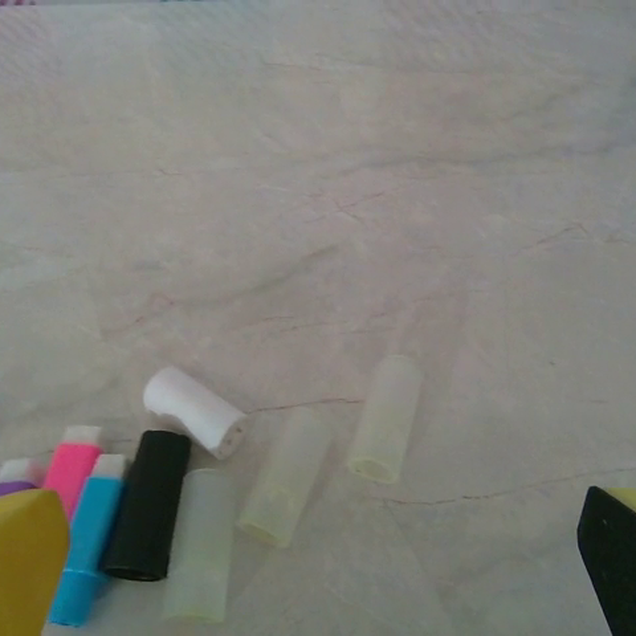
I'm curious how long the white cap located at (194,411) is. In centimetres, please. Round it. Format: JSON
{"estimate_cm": 3}
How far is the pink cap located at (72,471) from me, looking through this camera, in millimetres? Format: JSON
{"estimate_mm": 145}
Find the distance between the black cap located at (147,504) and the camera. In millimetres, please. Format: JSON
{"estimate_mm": 138}
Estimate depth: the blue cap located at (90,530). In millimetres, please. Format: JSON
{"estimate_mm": 133}
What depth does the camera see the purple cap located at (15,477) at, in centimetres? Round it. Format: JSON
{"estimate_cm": 15}
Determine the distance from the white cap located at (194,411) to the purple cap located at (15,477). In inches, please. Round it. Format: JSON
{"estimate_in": 2}
